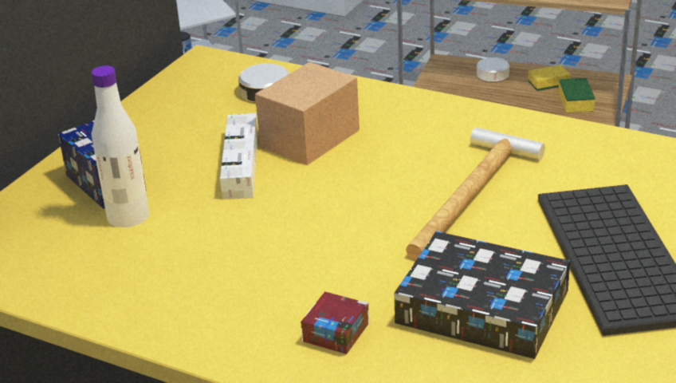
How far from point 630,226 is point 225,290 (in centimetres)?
54.4

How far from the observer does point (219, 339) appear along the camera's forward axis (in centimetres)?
145.0

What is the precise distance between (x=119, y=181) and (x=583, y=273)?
2.080ft

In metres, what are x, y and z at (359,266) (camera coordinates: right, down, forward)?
(0.029, 0.099, 1.561)

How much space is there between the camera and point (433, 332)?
4.719ft

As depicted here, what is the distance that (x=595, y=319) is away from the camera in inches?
56.65

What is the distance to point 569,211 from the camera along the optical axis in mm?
1615

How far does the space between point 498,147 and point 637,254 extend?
1.008 ft

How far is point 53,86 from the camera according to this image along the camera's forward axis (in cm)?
188.4

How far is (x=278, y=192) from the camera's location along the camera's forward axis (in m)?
1.723

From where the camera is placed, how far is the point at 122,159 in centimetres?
160.8

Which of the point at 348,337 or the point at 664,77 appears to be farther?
the point at 664,77

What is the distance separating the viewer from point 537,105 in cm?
298.0

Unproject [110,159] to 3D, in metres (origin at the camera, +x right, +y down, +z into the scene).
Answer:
(-0.309, -0.044, 1.605)

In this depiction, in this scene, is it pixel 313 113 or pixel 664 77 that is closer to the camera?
pixel 313 113

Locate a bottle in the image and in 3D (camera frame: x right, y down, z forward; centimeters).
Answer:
(117, 155), at (-29.9, -4.9, 160.2)

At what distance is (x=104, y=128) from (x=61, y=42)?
0.350 metres
